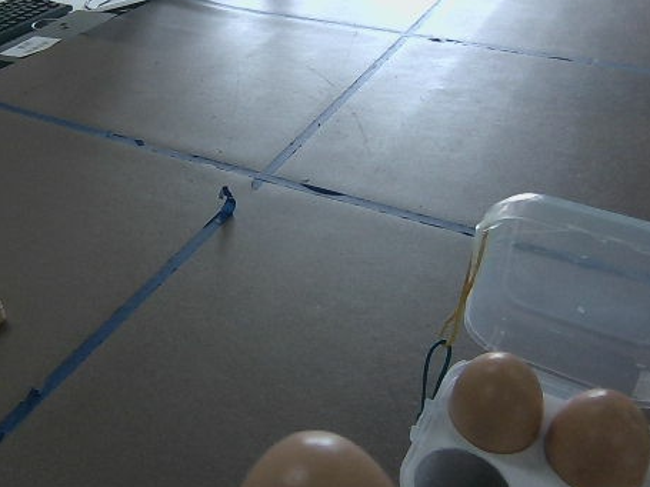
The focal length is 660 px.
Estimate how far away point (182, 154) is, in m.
0.616
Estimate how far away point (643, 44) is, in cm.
83.8
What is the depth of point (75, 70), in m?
0.793
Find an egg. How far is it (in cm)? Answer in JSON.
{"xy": [315, 479], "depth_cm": 14.6}
